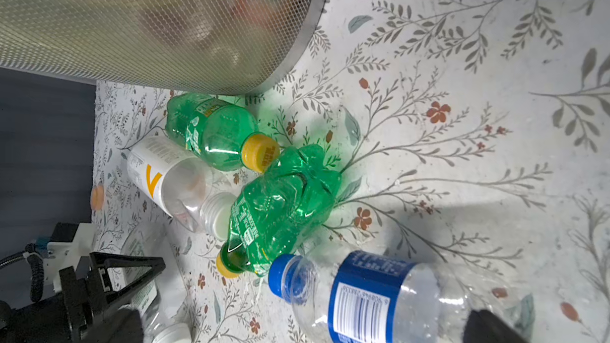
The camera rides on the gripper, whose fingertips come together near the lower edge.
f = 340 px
- nearest to tool tip (the orange cap at (259, 151) vs the blue-capped bottle at (380, 309)): the blue-capped bottle
- forward TCP travel left to the green bottle at (208, 124): 0.221 m
- the green bottle at (208, 124) left or right of hand: left
